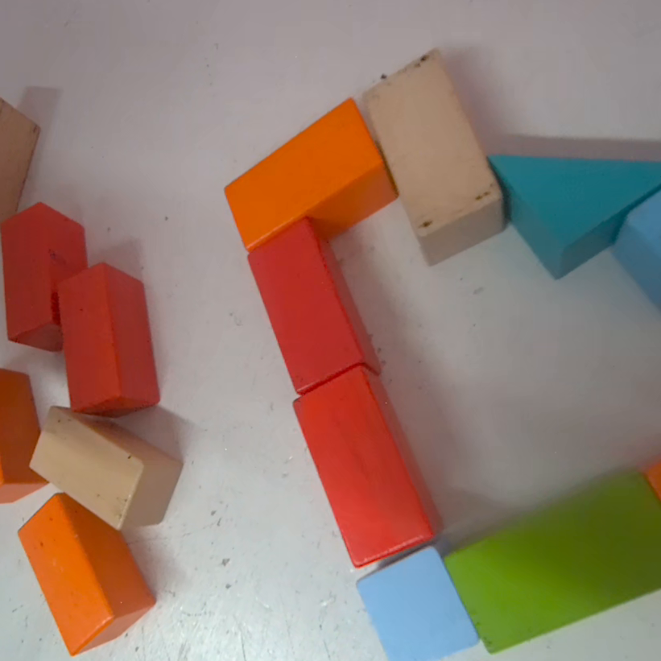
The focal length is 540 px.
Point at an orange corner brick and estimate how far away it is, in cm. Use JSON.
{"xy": [311, 171], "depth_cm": 20.7}
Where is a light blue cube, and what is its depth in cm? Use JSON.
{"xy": [413, 609], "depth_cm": 17.4}
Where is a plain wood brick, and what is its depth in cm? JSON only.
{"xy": [437, 168], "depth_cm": 18.8}
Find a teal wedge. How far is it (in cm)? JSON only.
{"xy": [574, 203], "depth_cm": 17.1}
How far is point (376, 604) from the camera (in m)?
0.18
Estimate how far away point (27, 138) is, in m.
0.31
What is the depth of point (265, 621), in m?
0.23
